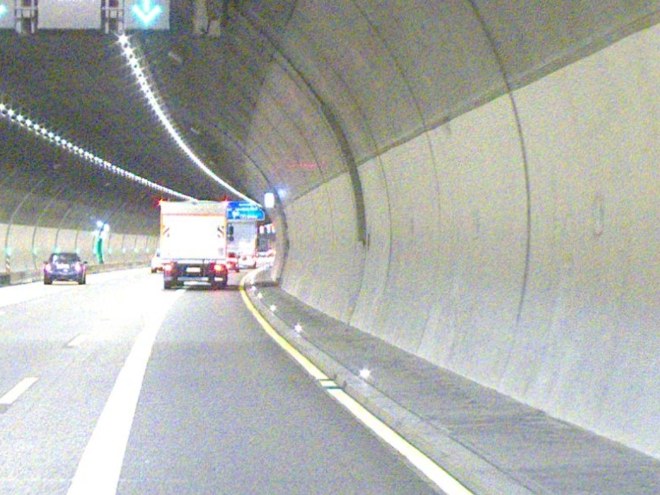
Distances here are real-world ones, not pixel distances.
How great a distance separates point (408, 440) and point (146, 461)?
3.42 meters

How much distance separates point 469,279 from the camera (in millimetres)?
38151

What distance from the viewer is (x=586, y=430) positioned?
23490 millimetres

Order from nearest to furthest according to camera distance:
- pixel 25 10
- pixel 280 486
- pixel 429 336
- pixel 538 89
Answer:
pixel 280 486 < pixel 538 89 < pixel 429 336 < pixel 25 10

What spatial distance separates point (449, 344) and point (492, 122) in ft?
18.2

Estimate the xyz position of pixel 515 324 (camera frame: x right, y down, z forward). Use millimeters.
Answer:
(1969, 820, 31674)

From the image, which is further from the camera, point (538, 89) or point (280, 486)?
point (538, 89)

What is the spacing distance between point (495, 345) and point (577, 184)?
5955 mm

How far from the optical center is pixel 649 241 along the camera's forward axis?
76.4 ft

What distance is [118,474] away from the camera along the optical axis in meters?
19.7

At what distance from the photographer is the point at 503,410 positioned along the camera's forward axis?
2637cm

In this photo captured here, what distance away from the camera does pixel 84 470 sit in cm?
2024

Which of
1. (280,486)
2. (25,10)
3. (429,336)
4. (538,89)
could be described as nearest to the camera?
(280,486)

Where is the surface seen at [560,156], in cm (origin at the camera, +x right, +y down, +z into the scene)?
(220, -87, 2865)

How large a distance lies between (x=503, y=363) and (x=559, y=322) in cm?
363

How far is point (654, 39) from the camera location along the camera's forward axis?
21.9 m

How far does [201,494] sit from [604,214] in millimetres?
8346

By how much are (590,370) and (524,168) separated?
6.79 metres

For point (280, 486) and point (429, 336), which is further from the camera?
point (429, 336)

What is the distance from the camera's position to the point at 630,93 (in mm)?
23574

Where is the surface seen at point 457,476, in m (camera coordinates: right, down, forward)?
(0.86, 1.53, 20.04)

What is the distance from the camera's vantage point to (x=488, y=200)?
118 feet
